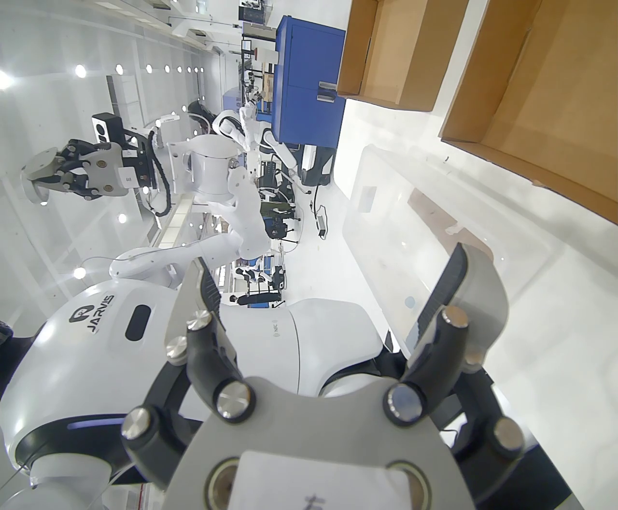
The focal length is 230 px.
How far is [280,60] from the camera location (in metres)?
1.349

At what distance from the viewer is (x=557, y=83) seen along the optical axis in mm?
211

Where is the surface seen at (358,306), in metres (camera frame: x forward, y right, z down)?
(0.579, 0.111, 0.162)

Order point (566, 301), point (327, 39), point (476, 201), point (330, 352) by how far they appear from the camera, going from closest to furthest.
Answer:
point (566, 301)
point (476, 201)
point (330, 352)
point (327, 39)

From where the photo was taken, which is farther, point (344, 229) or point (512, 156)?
point (344, 229)

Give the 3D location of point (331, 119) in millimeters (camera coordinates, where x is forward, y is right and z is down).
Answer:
(1386, 97, -744)

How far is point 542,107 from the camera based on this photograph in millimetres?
227

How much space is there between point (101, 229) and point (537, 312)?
16.774 ft

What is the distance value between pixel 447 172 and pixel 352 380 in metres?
0.420

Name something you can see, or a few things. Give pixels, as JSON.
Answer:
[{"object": "clear tray", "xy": [371, 159]}]

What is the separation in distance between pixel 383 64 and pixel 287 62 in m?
0.967

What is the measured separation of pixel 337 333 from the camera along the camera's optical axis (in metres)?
0.484

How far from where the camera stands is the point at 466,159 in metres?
0.324

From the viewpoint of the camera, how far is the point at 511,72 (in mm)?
249

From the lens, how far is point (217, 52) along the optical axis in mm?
5614

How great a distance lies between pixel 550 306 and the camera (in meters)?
0.229

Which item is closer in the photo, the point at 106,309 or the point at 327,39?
the point at 106,309

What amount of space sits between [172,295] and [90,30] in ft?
16.959
